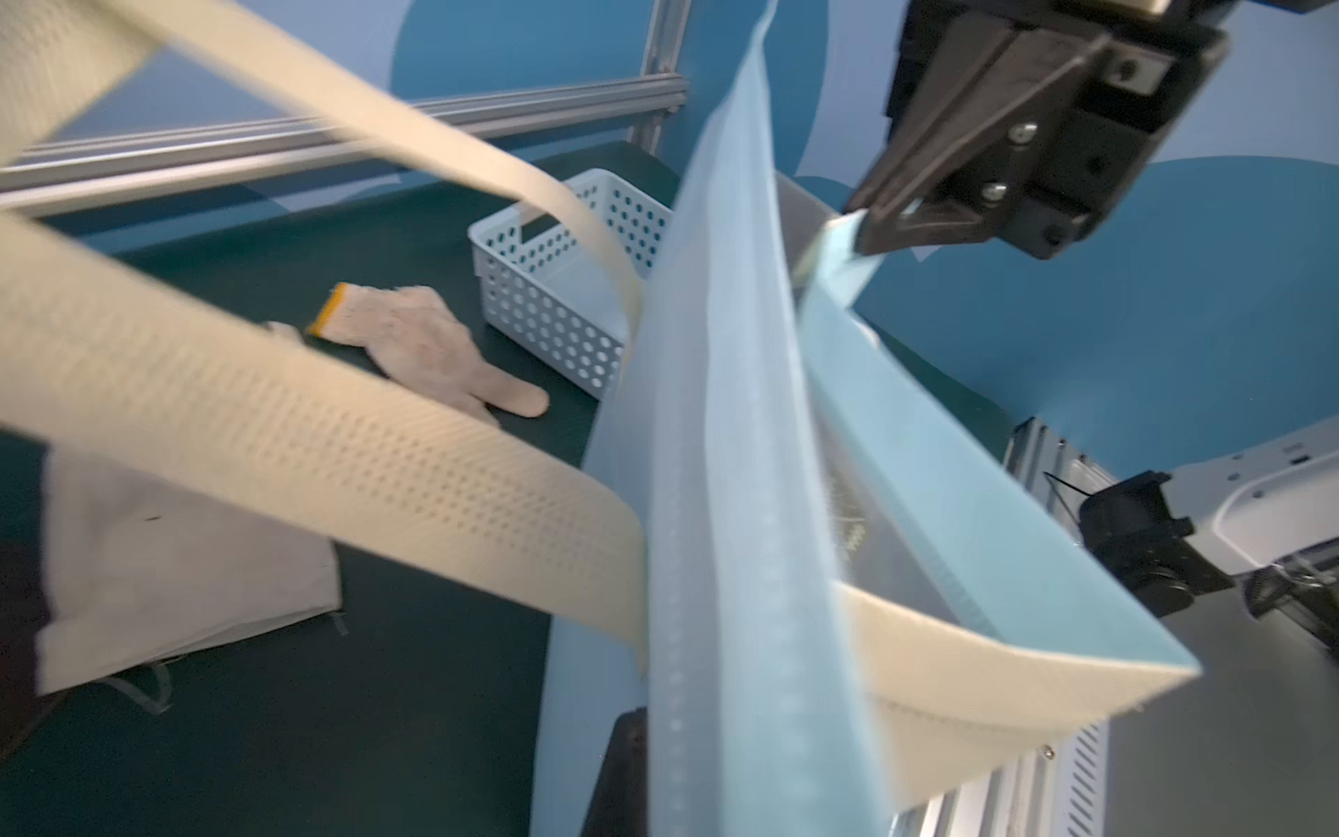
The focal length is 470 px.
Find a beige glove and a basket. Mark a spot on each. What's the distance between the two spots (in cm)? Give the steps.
Beige glove: pixel (402, 323), depth ≈ 39.7 cm
Basket: pixel (546, 291), depth ≈ 38.0 cm
Difference across the image ≈ 12.8 cm
Depth difference = 39.7 - 38.0 = 1.7 cm
Distance = √(difference across the image² + depth difference²) = √(12.8² + 1.7²) = 12.9 cm
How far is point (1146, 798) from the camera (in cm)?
38.5
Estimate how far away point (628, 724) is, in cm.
8.7
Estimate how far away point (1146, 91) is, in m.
0.155
